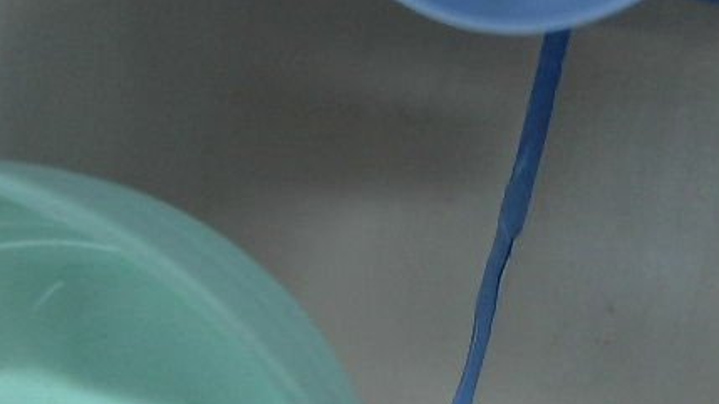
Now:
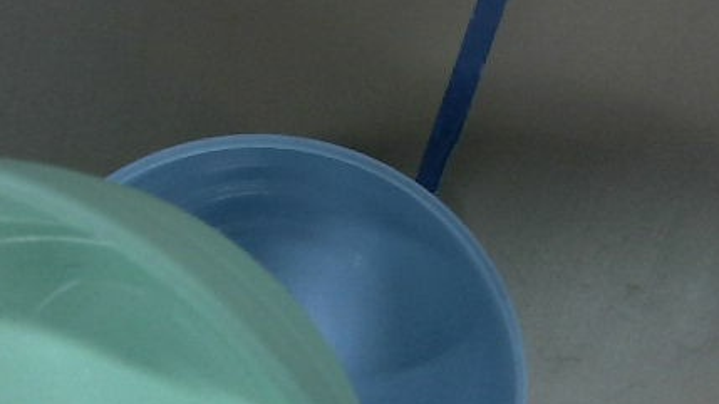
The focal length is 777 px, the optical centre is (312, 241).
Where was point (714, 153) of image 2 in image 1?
out of view
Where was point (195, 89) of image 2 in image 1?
out of view
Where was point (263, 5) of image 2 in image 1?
out of view
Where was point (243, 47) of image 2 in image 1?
out of view
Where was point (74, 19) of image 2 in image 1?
out of view
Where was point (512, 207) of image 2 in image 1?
out of view
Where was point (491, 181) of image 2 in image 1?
out of view
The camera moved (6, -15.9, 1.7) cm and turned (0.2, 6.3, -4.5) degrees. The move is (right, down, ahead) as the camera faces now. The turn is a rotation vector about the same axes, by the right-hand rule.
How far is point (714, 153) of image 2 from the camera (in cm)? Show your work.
Match in image 1: out of view, so can't triangulate
Depth ≈ 27.7 cm
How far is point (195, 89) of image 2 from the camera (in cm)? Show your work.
Match in image 1: out of view, so can't triangulate
Depth ≈ 26.9 cm
